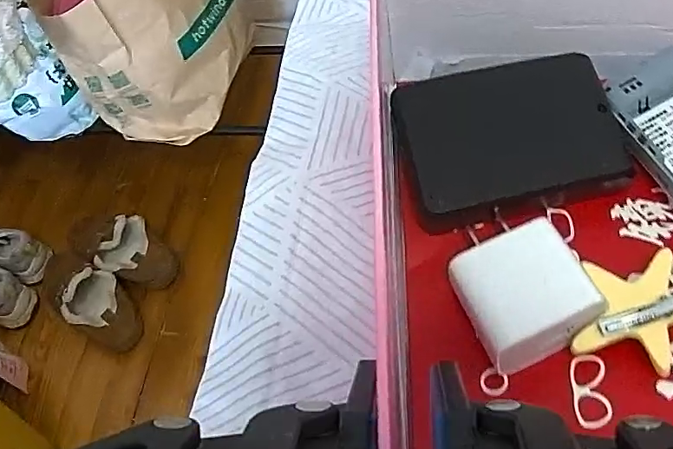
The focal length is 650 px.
Prompt: Of the two objects the black case at pixel [517, 134] and the white charger block at pixel [526, 294], which is shorter lengthwise in real life?
1. the white charger block 2. the black case
Response: 1. the white charger block

Prompt: From the black case at pixel [517, 134], which vertical direction in the image leads to the white charger block at pixel [526, 294]? Select up or down.
1. down 2. up
Response: 1. down

